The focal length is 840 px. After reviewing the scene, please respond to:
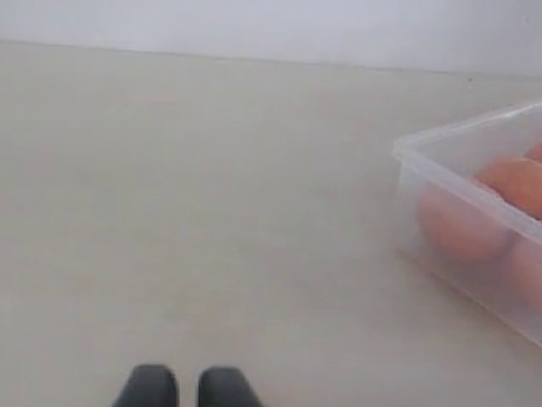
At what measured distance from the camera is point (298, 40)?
2.259 ft

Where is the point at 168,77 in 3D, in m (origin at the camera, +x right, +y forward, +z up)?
(-0.079, 0.645, 0.096)

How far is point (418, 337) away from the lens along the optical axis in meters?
0.40

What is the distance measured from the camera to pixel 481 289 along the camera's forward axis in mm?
422

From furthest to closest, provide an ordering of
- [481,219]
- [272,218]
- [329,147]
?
[329,147] > [272,218] > [481,219]

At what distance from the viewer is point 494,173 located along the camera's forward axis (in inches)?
17.68

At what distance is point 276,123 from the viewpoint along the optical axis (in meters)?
0.59

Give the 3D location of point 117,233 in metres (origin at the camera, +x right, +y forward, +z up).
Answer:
(-0.085, 0.457, -0.016)

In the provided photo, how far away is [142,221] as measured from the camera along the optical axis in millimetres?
469

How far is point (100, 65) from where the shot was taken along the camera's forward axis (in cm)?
65.2

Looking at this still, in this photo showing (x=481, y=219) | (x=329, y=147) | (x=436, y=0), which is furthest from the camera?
(x=436, y=0)

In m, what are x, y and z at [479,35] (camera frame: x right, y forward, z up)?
(0.164, 0.692, 0.133)

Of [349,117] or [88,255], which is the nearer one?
[88,255]

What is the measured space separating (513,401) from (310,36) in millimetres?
389

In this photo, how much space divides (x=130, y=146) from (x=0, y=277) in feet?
0.51

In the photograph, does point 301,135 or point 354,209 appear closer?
point 354,209

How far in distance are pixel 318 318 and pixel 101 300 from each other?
0.11m

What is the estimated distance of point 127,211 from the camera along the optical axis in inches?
18.75

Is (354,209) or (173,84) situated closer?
(354,209)

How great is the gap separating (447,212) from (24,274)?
0.698 feet

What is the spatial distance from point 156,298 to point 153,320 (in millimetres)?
16

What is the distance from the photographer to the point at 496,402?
1.221 ft

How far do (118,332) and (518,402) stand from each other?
181mm
